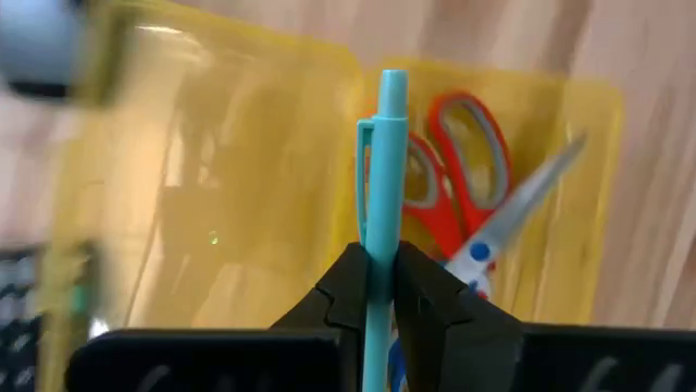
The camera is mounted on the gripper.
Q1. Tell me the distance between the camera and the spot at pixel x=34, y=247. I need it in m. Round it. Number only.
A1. 0.22

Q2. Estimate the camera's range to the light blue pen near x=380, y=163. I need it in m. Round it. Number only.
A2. 0.09

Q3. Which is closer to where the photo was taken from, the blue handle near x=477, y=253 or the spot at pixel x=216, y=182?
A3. blue handle near x=477, y=253

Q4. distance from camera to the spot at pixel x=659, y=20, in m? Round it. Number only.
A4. 0.20

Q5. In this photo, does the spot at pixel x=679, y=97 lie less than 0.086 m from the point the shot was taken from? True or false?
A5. False

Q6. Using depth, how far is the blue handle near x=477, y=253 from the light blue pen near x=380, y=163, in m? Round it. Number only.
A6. 0.13

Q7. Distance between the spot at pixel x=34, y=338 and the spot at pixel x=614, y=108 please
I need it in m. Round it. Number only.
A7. 0.38

